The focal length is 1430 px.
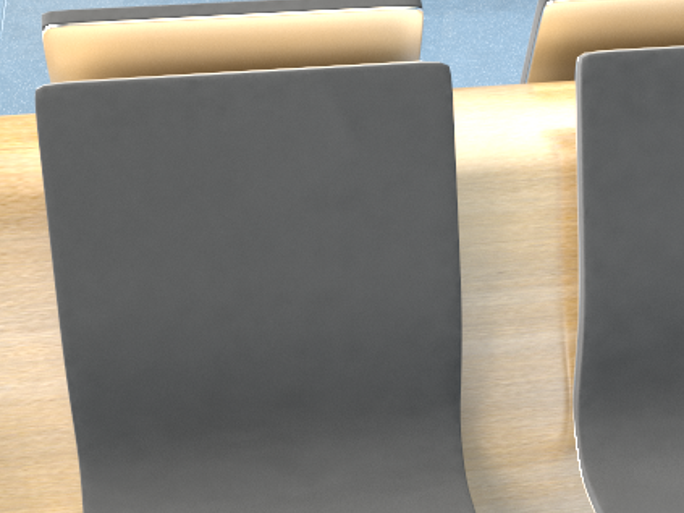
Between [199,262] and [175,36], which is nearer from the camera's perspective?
[199,262]

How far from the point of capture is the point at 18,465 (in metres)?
1.86

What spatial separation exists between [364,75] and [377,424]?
457 millimetres

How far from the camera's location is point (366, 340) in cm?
180

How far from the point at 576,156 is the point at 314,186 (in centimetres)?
34

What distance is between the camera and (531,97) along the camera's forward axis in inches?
74.3

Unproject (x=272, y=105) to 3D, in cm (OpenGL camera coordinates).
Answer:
(-8, 18, -172)

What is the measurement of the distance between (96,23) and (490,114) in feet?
1.68

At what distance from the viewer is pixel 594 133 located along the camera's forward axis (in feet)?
5.83

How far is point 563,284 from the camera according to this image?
189 cm

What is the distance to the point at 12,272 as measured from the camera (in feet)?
5.91

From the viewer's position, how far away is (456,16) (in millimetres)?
3934

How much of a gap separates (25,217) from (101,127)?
0.17m

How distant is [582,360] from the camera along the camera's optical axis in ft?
6.10

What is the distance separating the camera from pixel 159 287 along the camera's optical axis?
1.75 m

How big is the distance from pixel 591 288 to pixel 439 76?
0.34 m

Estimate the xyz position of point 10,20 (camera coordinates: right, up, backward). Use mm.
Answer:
(-875, 625, -3917)

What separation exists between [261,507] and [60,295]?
371mm

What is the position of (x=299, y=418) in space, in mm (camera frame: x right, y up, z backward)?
(-53, -208, -1847)
